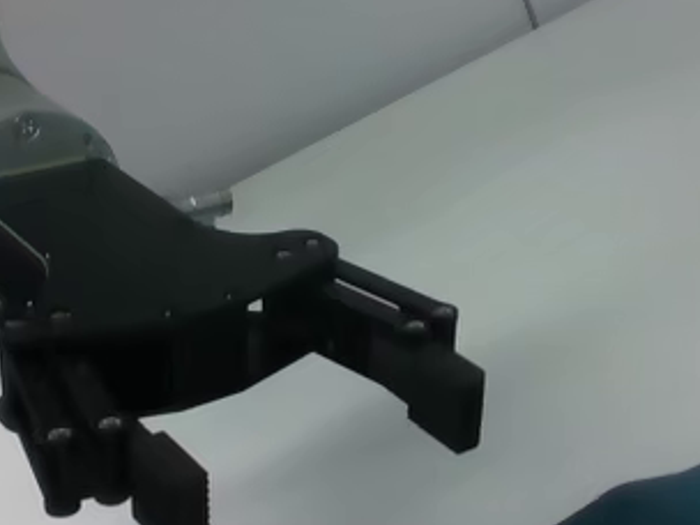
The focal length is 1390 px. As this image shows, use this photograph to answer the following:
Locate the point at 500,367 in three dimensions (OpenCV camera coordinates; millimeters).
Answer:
(58, 41, 541)

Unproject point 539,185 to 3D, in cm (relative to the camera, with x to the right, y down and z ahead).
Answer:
(9.0, -3.7, 66.5)

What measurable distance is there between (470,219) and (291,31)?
0.792 feet

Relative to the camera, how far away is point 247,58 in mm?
850

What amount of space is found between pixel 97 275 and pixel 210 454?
9.83 inches

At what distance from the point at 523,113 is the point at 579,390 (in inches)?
10.84

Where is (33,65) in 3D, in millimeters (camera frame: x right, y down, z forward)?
(-187, -116, 819)

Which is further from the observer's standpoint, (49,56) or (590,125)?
(49,56)

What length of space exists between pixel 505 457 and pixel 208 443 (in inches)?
5.83

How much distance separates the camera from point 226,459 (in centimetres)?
56.4

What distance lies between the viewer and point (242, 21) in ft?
2.758

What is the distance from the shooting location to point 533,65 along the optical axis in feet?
2.637

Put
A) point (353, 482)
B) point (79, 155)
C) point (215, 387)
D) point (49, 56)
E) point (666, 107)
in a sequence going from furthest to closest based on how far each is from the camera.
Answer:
1. point (49, 56)
2. point (666, 107)
3. point (353, 482)
4. point (79, 155)
5. point (215, 387)

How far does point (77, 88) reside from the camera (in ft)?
2.726

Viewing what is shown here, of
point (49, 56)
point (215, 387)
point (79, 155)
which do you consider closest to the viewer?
point (215, 387)

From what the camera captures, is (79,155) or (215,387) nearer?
(215,387)

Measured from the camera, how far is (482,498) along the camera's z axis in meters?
0.472

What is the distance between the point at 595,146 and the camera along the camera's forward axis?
2.224 ft

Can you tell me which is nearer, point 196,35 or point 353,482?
point 353,482

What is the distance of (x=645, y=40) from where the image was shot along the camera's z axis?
767 millimetres

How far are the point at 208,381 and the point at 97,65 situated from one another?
0.531 m

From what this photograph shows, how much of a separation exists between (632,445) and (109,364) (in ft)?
0.684

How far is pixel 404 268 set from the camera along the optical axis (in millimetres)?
649
